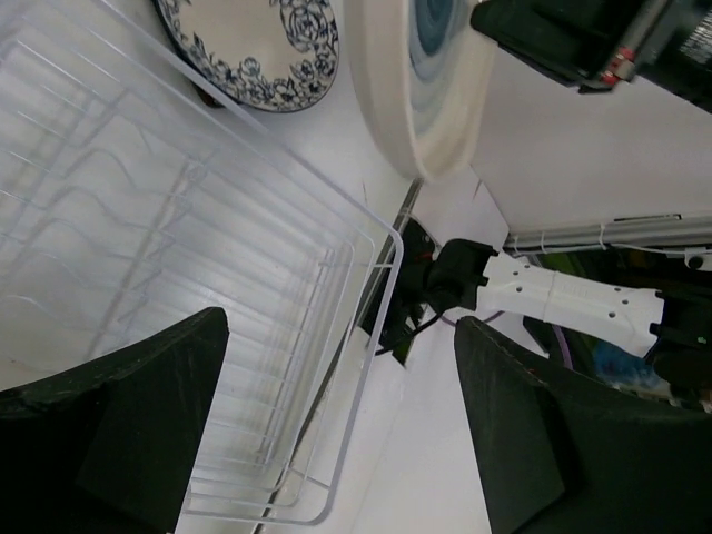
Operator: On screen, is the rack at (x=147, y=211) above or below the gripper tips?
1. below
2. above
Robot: 2. above
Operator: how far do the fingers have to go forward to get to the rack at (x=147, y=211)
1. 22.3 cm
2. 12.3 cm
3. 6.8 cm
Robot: 1. 22.3 cm
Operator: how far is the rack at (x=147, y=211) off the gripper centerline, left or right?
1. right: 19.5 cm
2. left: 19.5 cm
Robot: 2. left: 19.5 cm
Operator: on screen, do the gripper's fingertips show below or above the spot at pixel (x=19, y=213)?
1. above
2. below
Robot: 2. below
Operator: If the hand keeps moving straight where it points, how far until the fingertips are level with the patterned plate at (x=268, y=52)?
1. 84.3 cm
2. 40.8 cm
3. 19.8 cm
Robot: 2. 40.8 cm
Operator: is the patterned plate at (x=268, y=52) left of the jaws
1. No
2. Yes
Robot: 2. Yes
